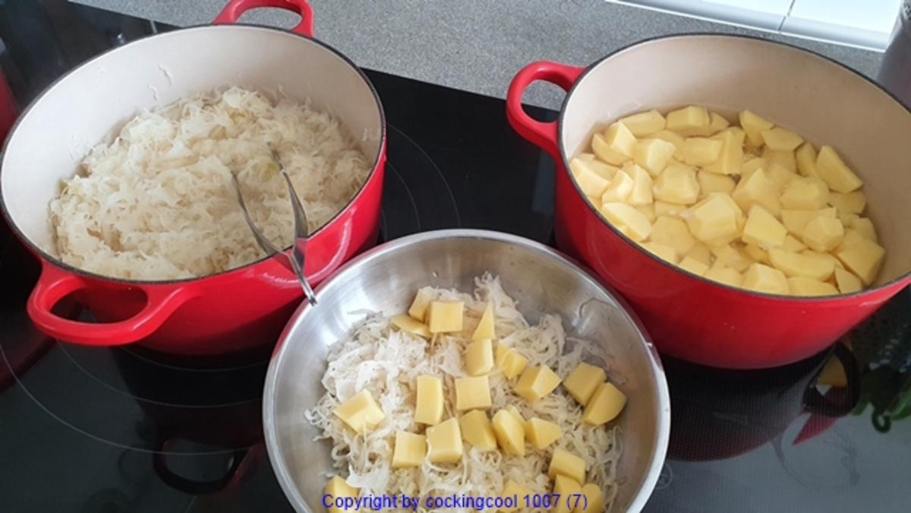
Measured end to end, the red pot handle at column 101, row 330 is approximately 101 millimeters.
To fit around the stainless steel bowl, the fingers should spread 255 millimeters.
Physically, the potato cube at column 801, row 264 is about 44 millimeters in length.
The distance from the camera to the stainless steel bowl is 814 millimeters.
